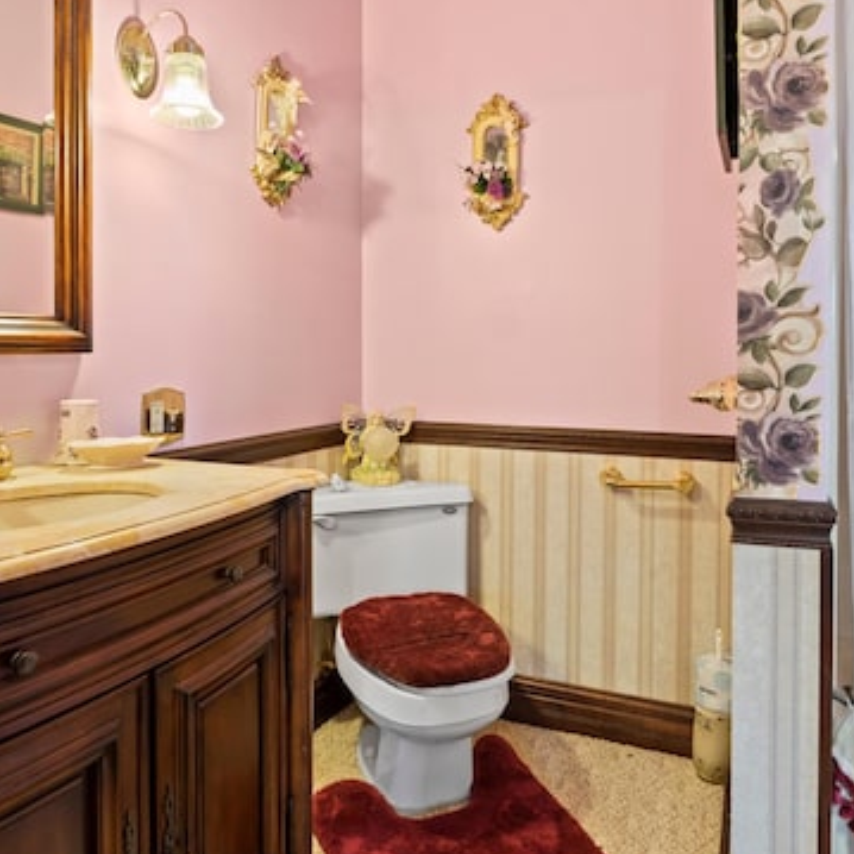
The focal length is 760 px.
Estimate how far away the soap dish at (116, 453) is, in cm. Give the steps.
Edge pixels: (68, 449), (163, 443)
True span ≈ 19.1 cm
Span in pixels = sqrt((163 - 68)^2 + (449 - 443)^2) = 95 px
Depth = focal length * true span / span in pixels = 760 * 19.1 / 95 = 152.8 cm
